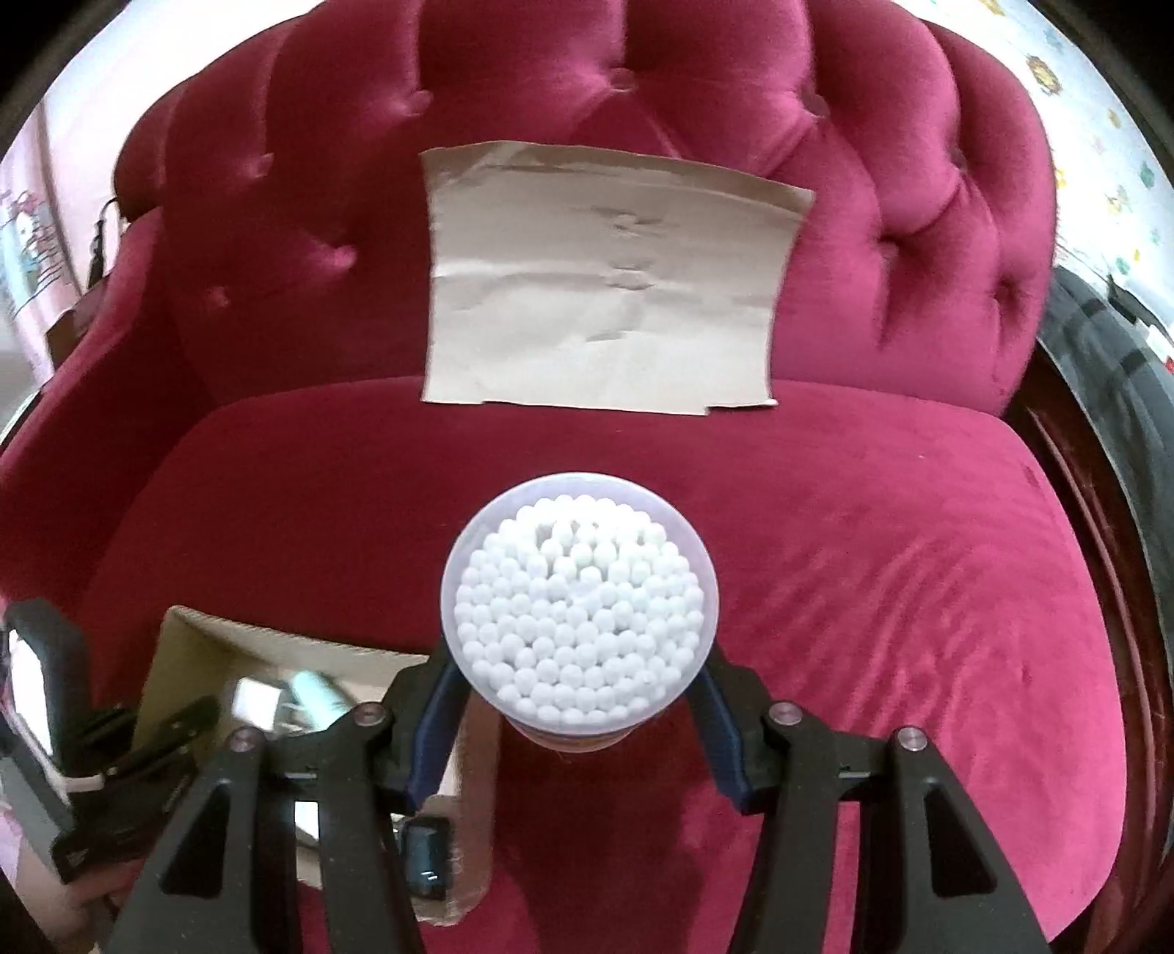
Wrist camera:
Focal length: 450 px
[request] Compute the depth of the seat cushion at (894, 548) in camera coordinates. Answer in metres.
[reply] About 0.264 metres
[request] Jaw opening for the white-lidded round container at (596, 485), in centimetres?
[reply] About 5.6 centimetres
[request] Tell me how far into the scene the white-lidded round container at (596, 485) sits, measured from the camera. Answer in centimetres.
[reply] About 9.8 centimetres
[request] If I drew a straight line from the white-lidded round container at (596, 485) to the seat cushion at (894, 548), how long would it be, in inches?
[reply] About 11.0 inches
